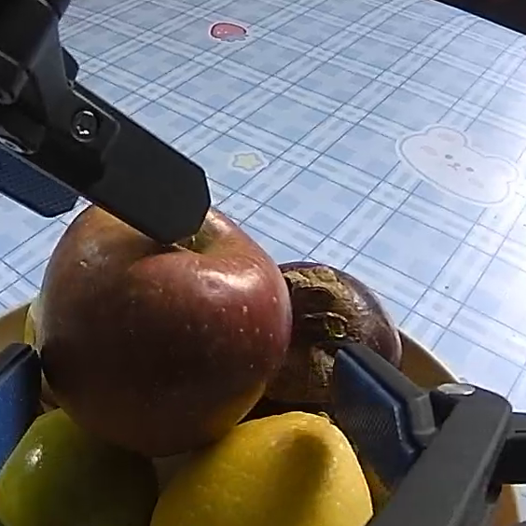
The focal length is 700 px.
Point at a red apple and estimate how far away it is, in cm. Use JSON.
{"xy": [159, 345], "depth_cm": 11.6}
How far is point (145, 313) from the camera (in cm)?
11.7
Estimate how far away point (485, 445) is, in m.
0.075
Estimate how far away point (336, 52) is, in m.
0.431
